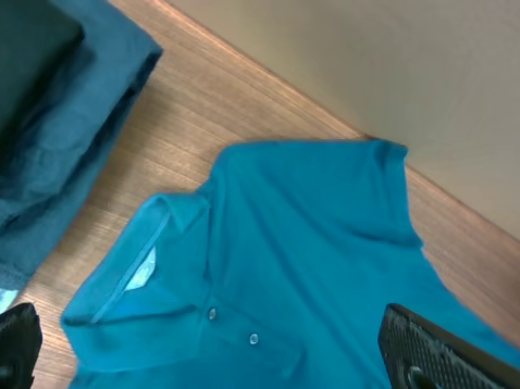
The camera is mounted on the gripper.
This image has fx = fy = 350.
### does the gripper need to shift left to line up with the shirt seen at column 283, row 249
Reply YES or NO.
NO

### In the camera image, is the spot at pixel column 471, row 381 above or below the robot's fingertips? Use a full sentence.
In the camera image, the spot at pixel column 471, row 381 is below the robot's fingertips.

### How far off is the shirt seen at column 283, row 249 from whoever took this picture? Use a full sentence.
Seen from the camera, the shirt seen at column 283, row 249 lies at a depth of 424 millimeters.

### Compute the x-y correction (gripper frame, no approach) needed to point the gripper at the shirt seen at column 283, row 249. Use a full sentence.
The sideways and vertical offset from the gripper's axis to the shirt seen at column 283, row 249 is 85 millimeters right and 172 millimeters down.

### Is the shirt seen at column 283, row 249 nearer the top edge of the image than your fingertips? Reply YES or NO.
YES.

